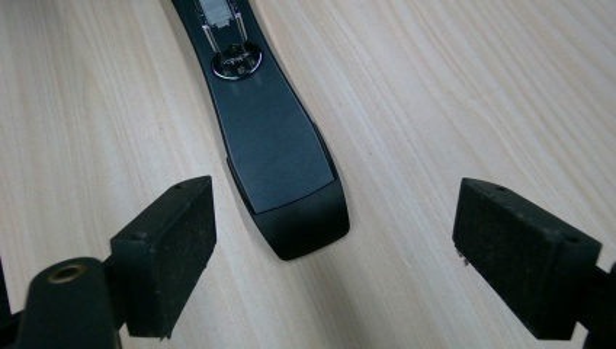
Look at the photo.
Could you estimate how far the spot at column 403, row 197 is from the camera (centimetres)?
16.7 cm

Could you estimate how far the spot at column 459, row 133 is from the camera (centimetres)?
17.5 cm

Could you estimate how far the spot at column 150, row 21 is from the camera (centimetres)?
19.9 cm

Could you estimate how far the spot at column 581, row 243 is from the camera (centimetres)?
6.2 cm

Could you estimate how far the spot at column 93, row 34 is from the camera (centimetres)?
19.7 cm

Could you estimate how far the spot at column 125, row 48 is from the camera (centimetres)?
19.4 cm

